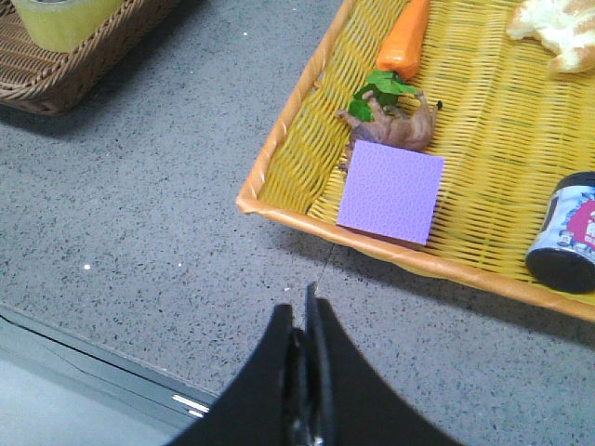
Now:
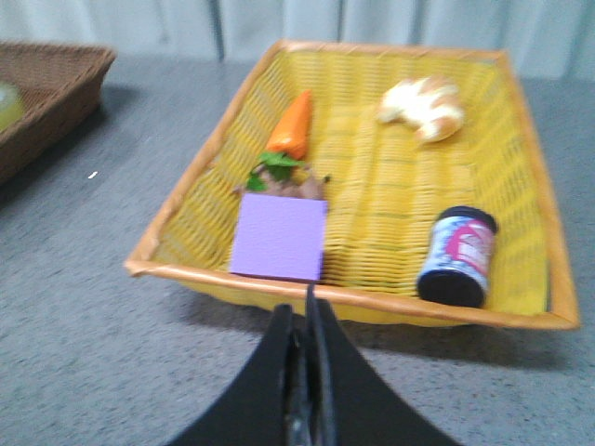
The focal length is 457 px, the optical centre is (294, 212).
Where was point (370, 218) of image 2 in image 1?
[483, 161]
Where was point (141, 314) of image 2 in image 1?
[244, 235]
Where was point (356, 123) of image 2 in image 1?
[480, 34]
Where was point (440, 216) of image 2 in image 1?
[567, 180]
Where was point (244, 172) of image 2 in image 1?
[350, 90]
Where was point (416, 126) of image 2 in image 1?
[553, 50]
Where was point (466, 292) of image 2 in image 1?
[582, 277]
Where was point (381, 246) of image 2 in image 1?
[490, 197]
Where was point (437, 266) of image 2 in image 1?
[556, 244]
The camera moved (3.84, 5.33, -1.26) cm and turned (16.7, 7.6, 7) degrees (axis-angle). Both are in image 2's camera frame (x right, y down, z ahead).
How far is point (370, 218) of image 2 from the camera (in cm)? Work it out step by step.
Same point in image 1: (483, 161)
Lens distortion: small
Without the rotation = (483, 161) rotated by (-16.7, -7.6, -7) degrees = (416, 276)
Shift in y = 276 - 218 = 58 px
Pixels from centre = 276 - 212 = 64 px
Depth = (focal length * move down - pixels from centre * move ahead) / shift = (457 * 5.33 - 64 * (-1.26)) / 58 = (2435.81 - (-80.64)) / 58 = 2516.45 / 58 = 43.4 cm
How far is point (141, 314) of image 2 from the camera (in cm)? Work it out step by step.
Same point in image 1: (244, 235)
Lens distortion: small
Without the rotation = (244, 235) rotated by (-16.7, -7.6, -7) degrees = (188, 387)
Shift in y = 387 - 314 = 73 px
Pixels from centre = 387 - 212 = 175 px
Depth = (focal length * move down - pixels from centre * move ahead) / shift = (457 * 5.33 - 175 * (-1.26)) / 73 = (2435.81 - (-220.5)) / 73 = 2656.31 / 73 = 36.4 cm
